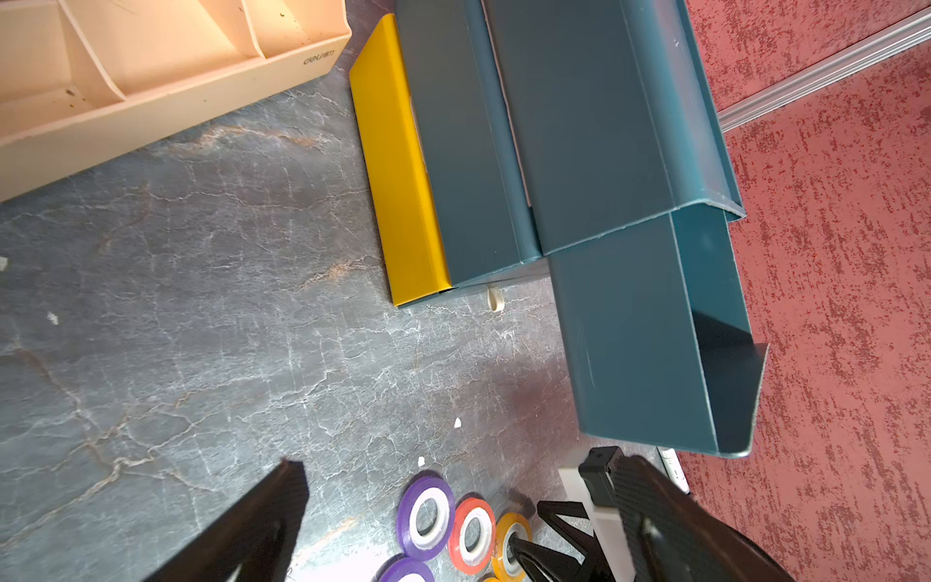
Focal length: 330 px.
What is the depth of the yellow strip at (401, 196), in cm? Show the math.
True span ≈ 19.4 cm
Endpoints: (369, 38), (422, 296)
Span in pixels = √((422 − 369)² + (296 − 38)²) = 263 px
Distance from the camera = focal length × true span / span in pixels = 330 × 19.4 / 263 = 24.3 cm
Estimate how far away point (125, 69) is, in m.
0.17
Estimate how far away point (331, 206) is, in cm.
26.5
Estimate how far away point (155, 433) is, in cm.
17.1
